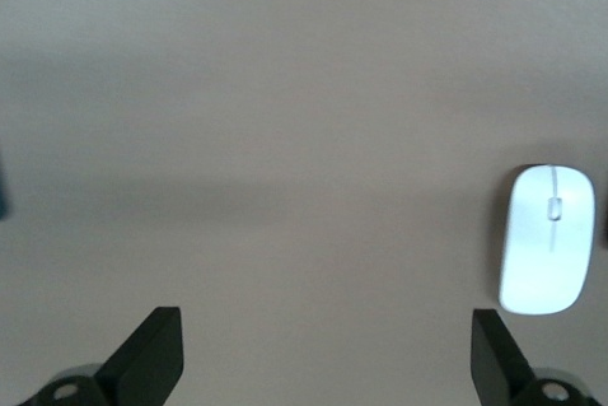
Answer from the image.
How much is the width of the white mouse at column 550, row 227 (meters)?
Close to 0.057 meters.
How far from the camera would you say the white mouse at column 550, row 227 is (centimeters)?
I'd say 33.2 centimeters.
